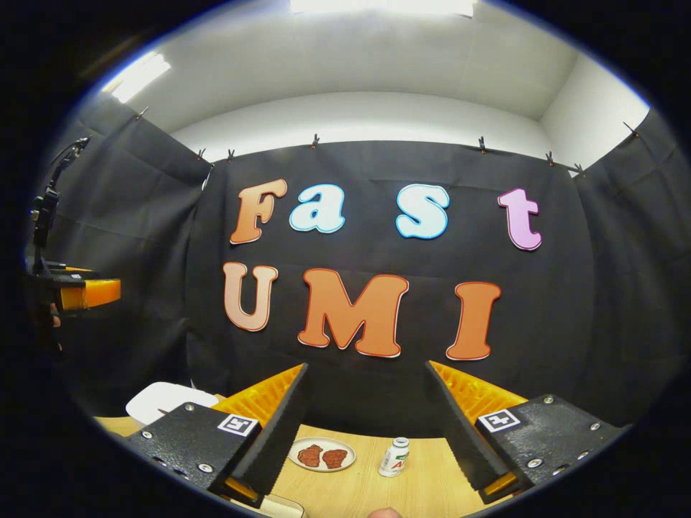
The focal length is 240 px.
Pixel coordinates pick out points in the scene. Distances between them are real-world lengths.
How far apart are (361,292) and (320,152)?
752mm

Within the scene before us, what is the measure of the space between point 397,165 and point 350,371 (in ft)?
2.988

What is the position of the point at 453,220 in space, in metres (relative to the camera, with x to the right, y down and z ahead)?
(0.384, -0.159, 0.753)

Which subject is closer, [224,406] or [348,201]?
[224,406]

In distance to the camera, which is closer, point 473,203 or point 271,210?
point 473,203

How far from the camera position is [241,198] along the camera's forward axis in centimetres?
99.2

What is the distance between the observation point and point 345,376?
0.688 metres

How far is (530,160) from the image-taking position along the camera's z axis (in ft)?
2.513

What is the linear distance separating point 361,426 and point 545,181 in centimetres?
141.2

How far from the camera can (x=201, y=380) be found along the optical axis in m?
0.811

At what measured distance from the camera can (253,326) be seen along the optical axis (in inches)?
32.00

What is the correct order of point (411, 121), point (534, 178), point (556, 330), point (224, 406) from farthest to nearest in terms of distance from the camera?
point (411, 121)
point (534, 178)
point (556, 330)
point (224, 406)

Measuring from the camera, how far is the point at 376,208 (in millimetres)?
825

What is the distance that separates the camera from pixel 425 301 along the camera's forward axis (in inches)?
27.12

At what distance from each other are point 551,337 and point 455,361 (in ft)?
1.269

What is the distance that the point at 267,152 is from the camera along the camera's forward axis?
107.1 centimetres

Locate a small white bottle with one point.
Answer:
(394, 457)

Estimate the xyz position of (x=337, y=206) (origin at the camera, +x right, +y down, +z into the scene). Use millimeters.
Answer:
(-30, -224, 857)
